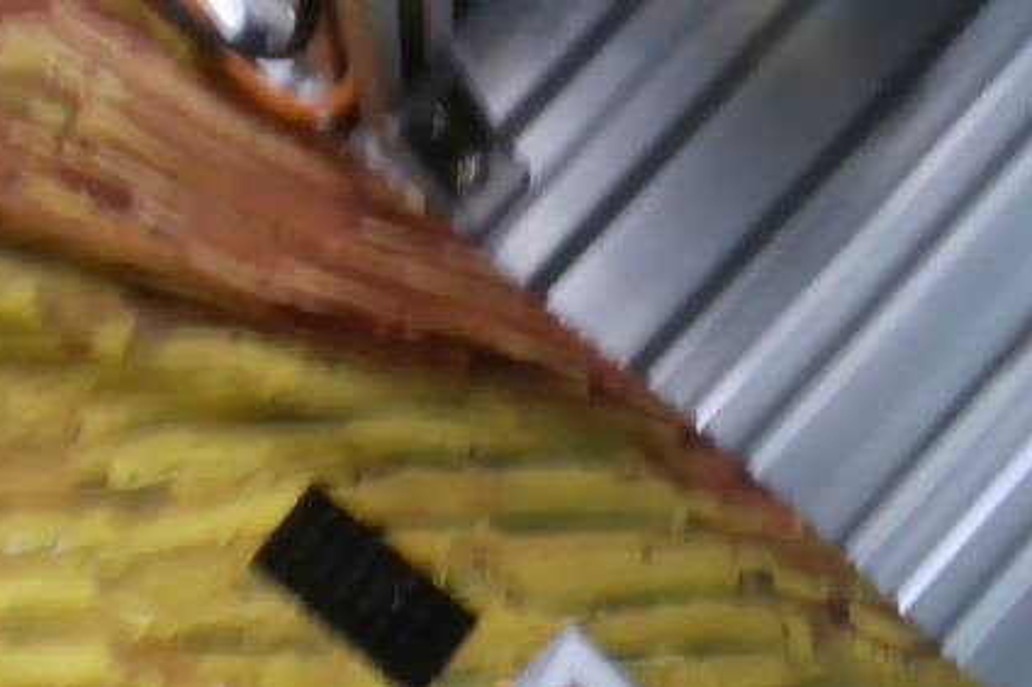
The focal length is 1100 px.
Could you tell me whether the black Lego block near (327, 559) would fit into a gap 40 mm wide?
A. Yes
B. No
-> A. Yes
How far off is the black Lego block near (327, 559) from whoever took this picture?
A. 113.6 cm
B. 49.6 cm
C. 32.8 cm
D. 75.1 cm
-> C. 32.8 cm
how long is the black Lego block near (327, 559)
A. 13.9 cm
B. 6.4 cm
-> B. 6.4 cm
